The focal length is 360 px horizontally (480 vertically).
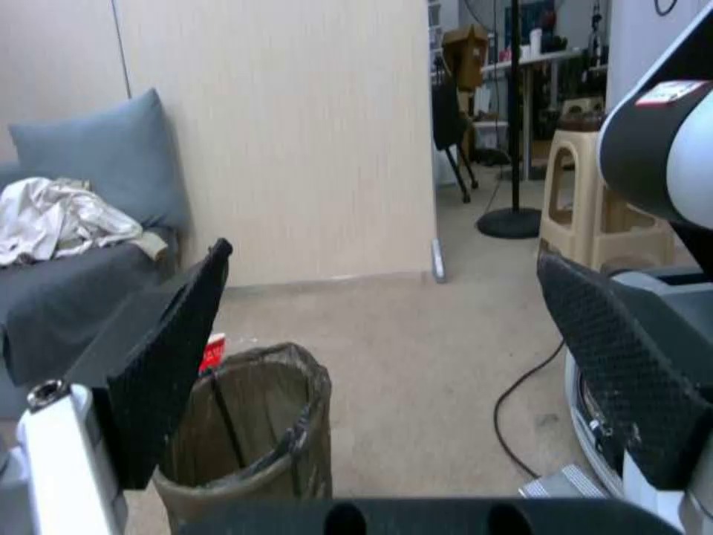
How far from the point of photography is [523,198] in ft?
8.16

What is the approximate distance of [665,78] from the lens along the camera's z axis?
0.56 metres

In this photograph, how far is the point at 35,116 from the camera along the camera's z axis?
165.6 cm

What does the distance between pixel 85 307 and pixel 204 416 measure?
85.3cm

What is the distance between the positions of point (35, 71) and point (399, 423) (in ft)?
6.39

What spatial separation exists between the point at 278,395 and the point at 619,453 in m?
0.57

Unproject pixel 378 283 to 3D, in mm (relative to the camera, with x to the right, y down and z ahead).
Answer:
(90, 53, 1572)

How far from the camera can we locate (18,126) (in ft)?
4.89

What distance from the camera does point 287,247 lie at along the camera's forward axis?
1665mm

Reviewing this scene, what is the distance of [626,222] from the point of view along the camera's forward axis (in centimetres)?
142.5

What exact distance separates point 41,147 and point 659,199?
79.63 inches

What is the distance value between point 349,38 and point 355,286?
2.480 feet

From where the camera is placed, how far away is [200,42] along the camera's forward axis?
4.909 ft

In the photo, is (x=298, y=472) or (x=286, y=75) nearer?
(x=298, y=472)

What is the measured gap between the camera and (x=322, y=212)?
160.9 centimetres

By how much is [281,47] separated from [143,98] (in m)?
0.58

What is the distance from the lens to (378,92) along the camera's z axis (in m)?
1.47

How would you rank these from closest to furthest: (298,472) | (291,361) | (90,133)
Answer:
(298,472) → (291,361) → (90,133)

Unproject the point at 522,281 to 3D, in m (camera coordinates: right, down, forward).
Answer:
(0.641, 0.043, 1.408)

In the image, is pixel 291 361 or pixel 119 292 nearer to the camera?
pixel 291 361

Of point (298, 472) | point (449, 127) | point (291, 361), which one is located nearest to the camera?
point (298, 472)

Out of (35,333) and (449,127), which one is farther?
(449,127)

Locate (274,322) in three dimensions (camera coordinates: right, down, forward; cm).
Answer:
(-31.6, 15.9, 138.7)
